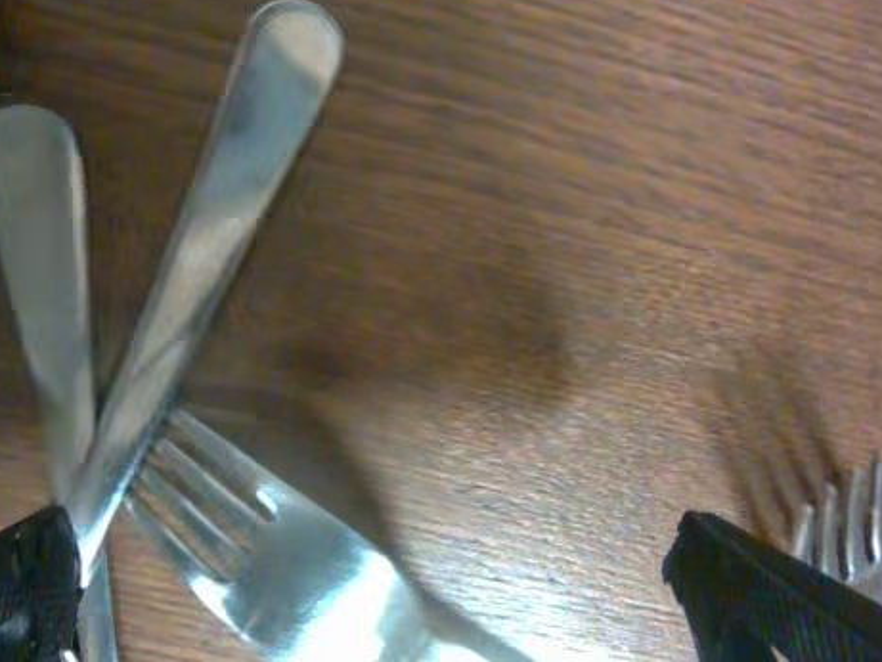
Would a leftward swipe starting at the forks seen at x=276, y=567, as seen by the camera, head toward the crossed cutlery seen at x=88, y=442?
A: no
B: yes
B
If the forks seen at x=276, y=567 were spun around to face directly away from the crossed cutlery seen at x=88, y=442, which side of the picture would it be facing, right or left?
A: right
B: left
A
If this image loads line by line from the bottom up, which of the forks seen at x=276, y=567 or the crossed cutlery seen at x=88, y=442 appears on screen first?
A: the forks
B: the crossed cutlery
A
